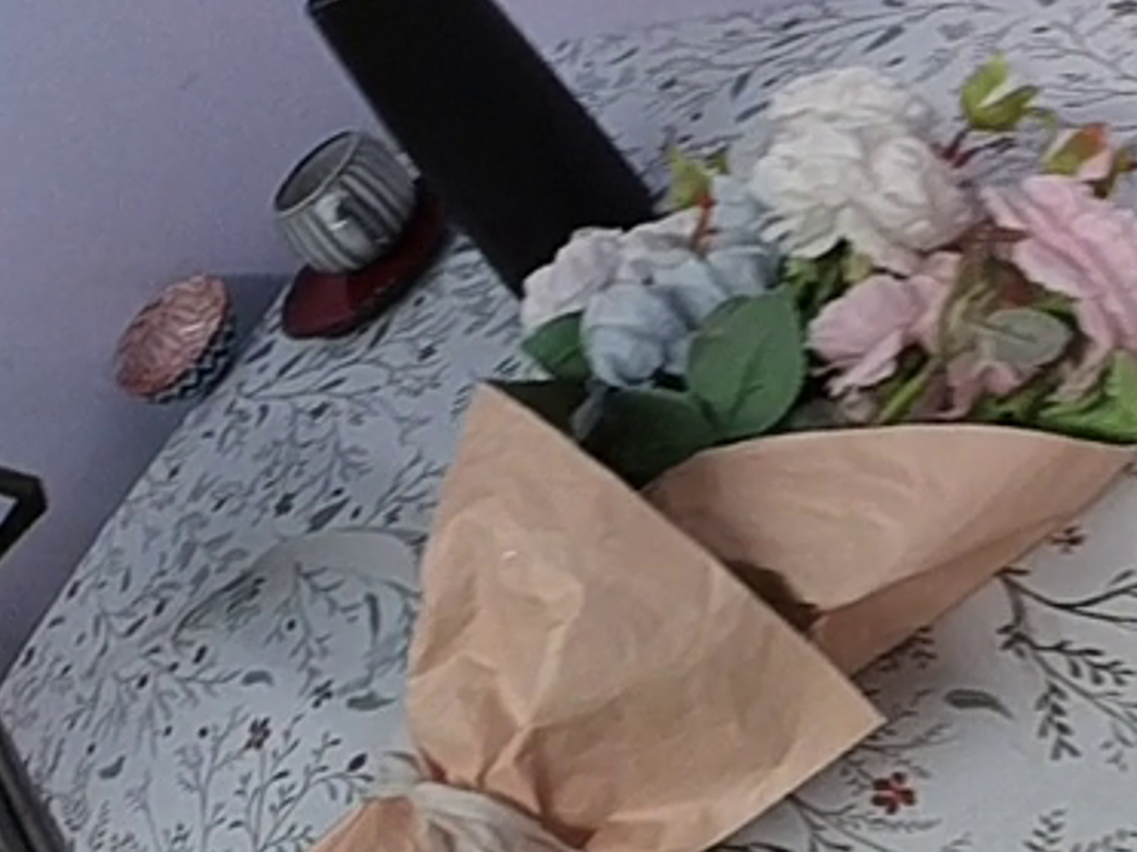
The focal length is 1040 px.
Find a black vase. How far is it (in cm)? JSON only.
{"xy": [516, 160], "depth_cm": 50.4}
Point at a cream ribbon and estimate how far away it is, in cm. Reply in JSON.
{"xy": [482, 847], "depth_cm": 27.4}
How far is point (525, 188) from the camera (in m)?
0.51
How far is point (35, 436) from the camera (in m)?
0.73
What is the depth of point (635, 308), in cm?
35.0
